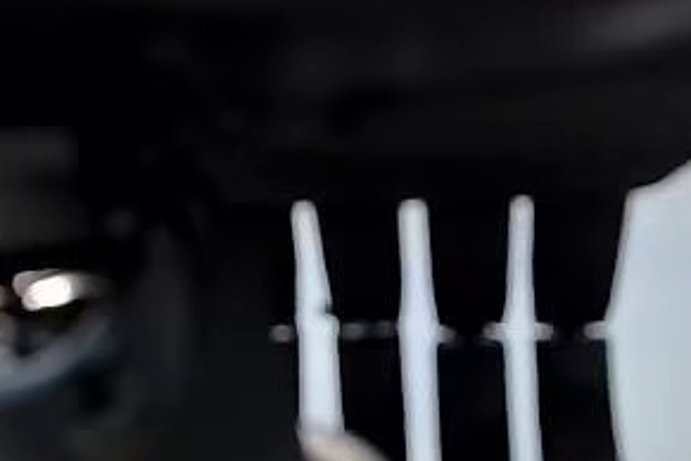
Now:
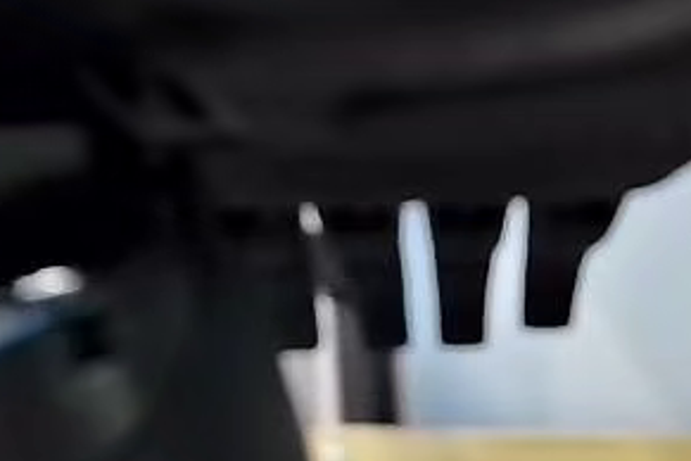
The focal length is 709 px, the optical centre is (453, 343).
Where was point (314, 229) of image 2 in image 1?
on the gripper
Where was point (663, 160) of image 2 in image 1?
on the gripper
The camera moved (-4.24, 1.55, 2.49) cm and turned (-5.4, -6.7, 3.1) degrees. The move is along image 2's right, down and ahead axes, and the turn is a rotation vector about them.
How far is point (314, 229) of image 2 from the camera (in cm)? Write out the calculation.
Match in image 1: it moves with the camera, so can't triangulate
Depth ≈ 10.7 cm
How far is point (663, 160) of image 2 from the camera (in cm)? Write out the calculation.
Match in image 1: it moves with the camera, so can't triangulate
Depth ≈ 6.5 cm
